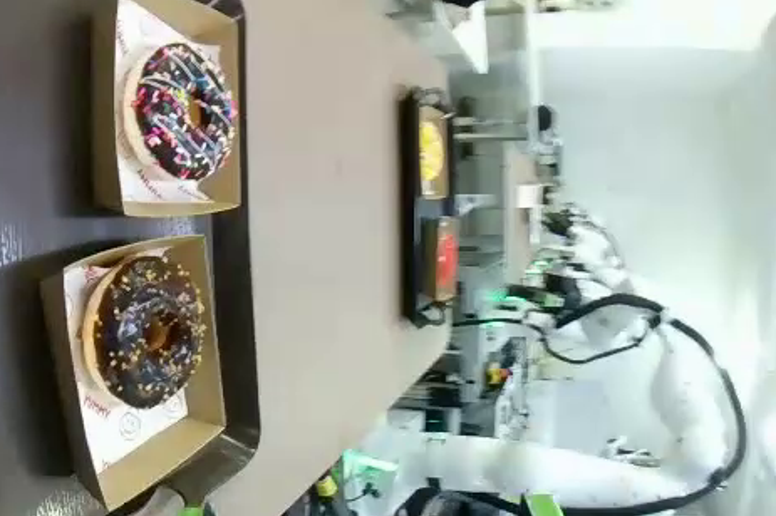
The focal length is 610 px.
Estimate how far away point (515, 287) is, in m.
3.055
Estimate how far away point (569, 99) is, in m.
4.157
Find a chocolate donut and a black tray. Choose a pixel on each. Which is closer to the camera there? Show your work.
Chocolate donut: at (143, 330), depth ~ 35.1 cm
Black tray: at (2, 188), depth ~ 28.1 cm
Depths: 28.1 < 35.1
Closer: black tray
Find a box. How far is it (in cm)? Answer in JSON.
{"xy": [124, 448], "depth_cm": 37.5}
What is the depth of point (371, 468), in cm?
117.5
